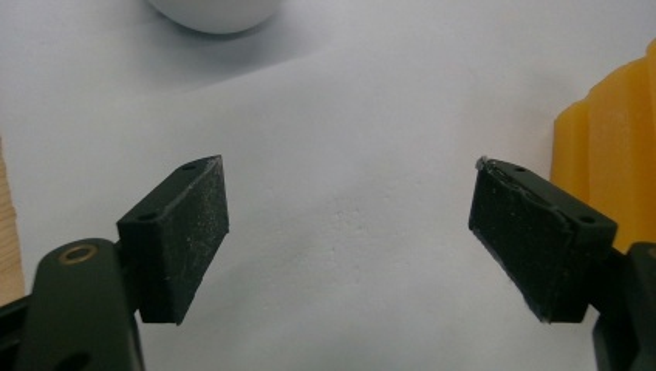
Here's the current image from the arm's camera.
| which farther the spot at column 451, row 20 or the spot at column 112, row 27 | the spot at column 451, row 20 |
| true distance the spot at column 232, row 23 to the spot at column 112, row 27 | 75 millimeters |
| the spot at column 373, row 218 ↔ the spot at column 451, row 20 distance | 167 millimeters |
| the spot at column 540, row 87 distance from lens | 219 millimeters |
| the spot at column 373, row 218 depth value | 160 millimeters |
